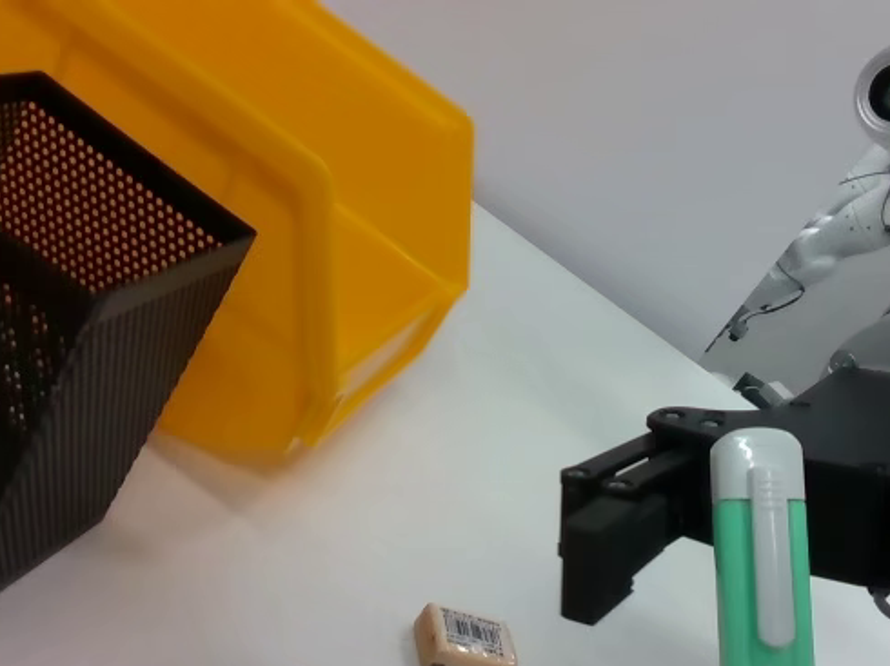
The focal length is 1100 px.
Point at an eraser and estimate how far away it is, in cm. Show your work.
Position in the image: (465, 643)
Endpoints: (413, 634), (516, 662)
Apparent size = sqrt((516 - 413)^2 + (662 - 634)^2) = 107 px
True size ≈ 3.6 cm
Depth = focal length * true size / apparent size = 1100 * 3.6 / 107 = 37.0 cm
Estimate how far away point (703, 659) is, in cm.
46.8
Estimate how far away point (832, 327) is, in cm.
262.4
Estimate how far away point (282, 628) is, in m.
0.34
